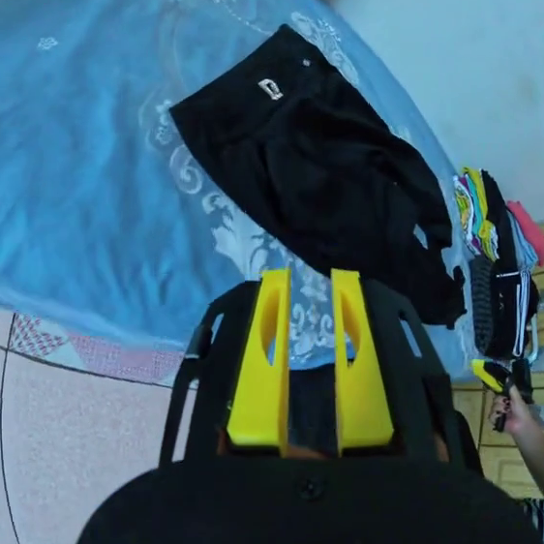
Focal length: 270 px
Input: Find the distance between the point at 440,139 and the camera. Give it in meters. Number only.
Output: 1.009
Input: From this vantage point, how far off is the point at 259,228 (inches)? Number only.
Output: 12.6
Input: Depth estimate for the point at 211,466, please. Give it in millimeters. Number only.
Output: 51
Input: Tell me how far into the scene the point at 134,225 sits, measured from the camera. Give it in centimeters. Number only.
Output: 24.3
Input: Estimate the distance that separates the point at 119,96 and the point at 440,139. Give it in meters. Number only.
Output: 1.274
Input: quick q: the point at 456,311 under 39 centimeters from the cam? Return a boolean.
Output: false
